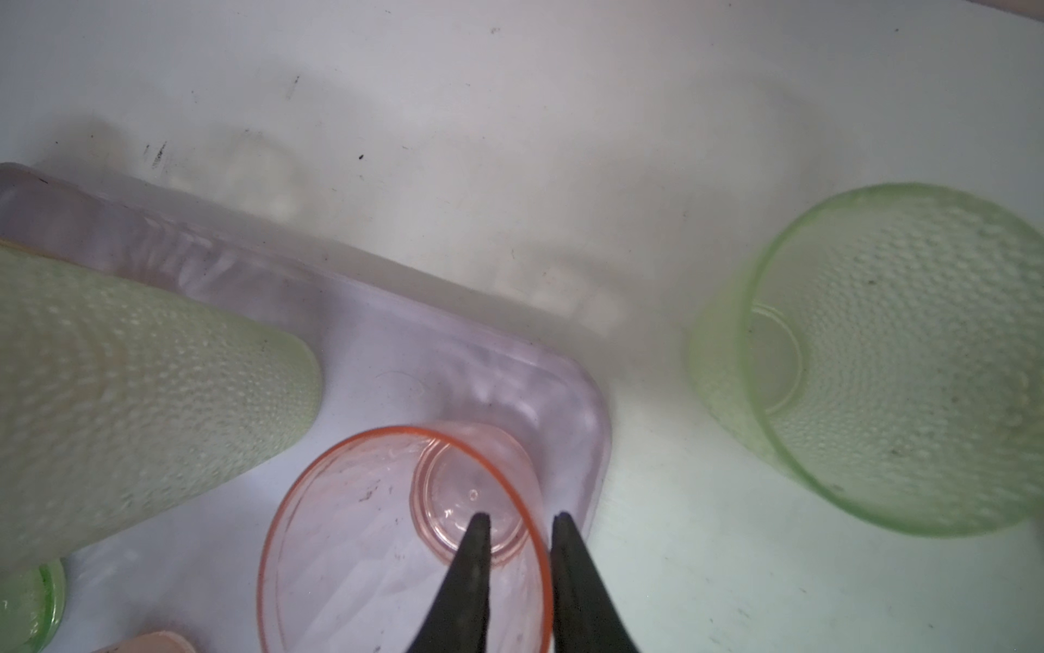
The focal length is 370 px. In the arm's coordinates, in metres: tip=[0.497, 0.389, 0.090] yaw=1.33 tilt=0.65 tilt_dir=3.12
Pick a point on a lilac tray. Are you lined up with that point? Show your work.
Lilac tray: at (415, 365)
Where the gripper would land if lowered vertically: (542, 469)
Offset right in the image ≈ -0.059 m
Offset up in the image ≈ 0.042 m
Image right, in the arm's axes = (cos(yaw), sin(yaw)) = (cos(1.33), sin(1.33)) = (0.238, 0.971)
Image up, in the arm's axes = (-sin(yaw), cos(yaw)) = (-0.971, 0.238)
Move = offset right × image right + offset up × image up = -0.059 × (0.238, 0.971) + 0.042 × (-0.971, 0.238) = (-0.055, -0.047) m
New position = tip + move = (0.497, 0.389) + (-0.055, -0.047) = (0.442, 0.342) m
Length of the move = √((-0.055)² + (-0.047)²) = 0.072 m
Lined up (within 0.02 m)? 0.072 ≥ 0.02, so no
